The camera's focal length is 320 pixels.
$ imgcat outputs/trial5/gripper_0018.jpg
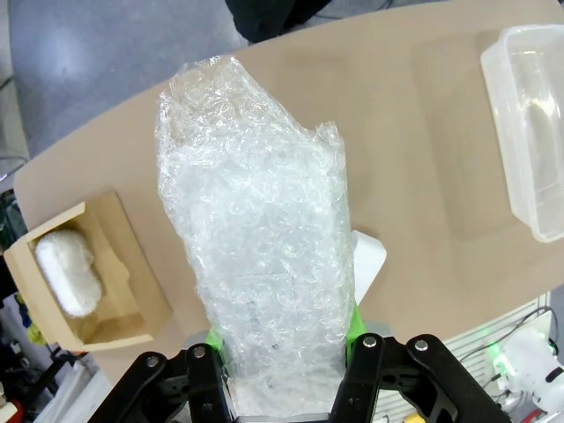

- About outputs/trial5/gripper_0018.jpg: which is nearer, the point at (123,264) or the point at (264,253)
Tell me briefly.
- That's the point at (264,253).
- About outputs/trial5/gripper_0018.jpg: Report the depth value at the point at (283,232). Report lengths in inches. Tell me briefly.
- 4.2 inches from the camera.
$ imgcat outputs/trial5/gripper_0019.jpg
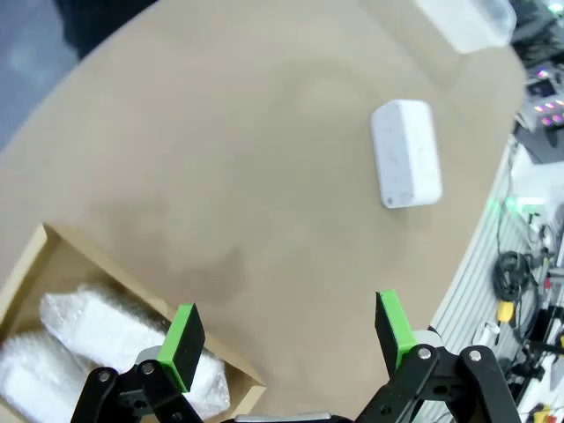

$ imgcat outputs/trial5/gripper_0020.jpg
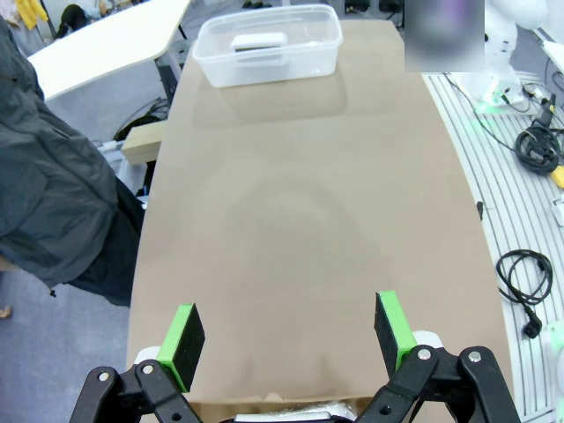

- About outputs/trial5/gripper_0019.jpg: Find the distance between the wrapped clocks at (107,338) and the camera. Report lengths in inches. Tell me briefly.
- Its depth is about 9.0 inches.
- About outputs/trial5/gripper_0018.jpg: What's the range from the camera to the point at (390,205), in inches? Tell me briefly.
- Roughly 18.9 inches.
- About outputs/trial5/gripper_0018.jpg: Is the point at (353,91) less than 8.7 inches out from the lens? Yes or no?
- No.
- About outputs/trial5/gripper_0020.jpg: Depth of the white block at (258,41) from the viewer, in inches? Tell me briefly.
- That's 23.9 inches.
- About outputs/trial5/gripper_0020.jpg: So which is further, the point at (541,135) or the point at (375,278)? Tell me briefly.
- I think the point at (541,135).
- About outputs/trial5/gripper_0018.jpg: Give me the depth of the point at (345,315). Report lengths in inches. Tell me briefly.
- Approximately 4.5 inches.
